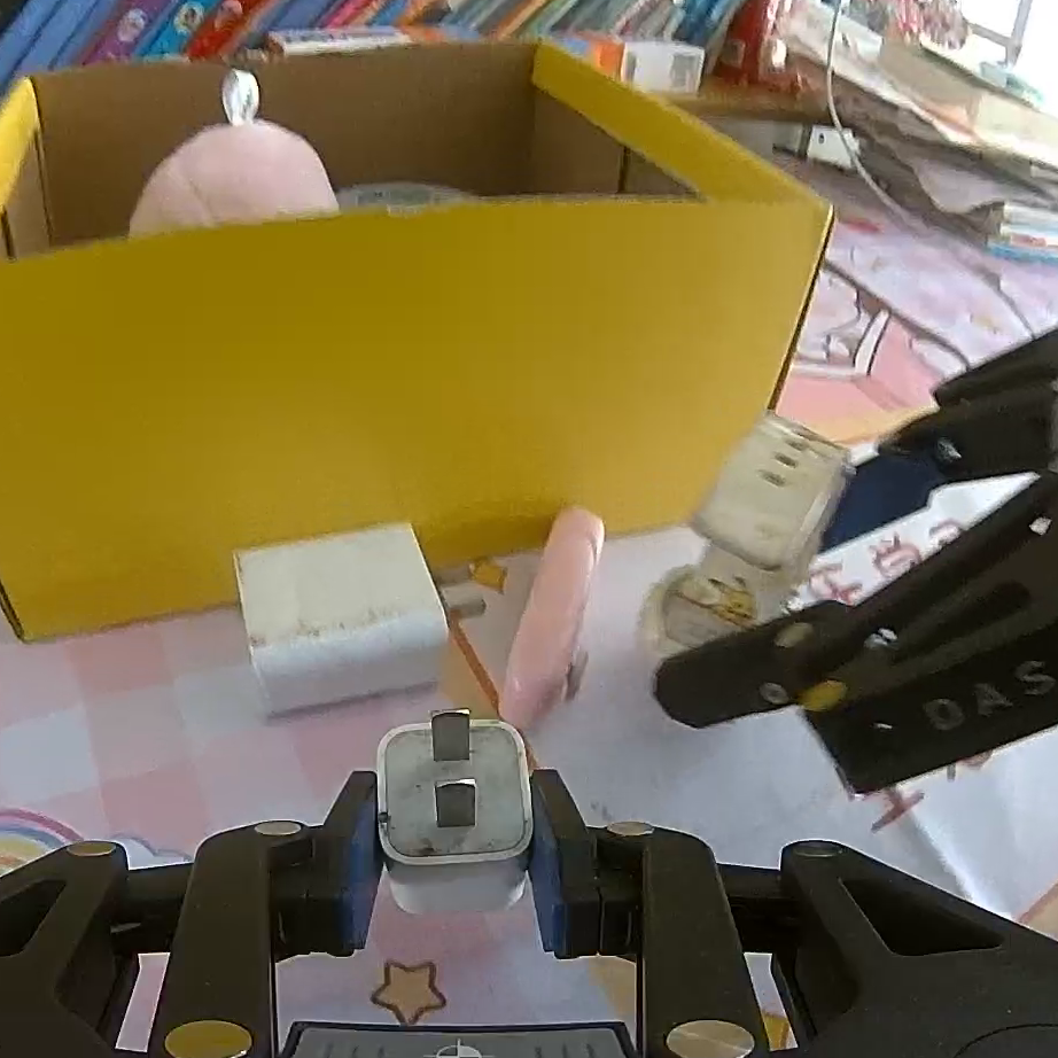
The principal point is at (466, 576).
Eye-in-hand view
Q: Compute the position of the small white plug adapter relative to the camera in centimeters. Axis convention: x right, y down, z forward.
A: (-0.1, 3.8, 13.2)
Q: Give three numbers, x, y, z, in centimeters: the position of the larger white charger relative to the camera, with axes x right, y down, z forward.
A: (-3.1, 0.7, 21.4)
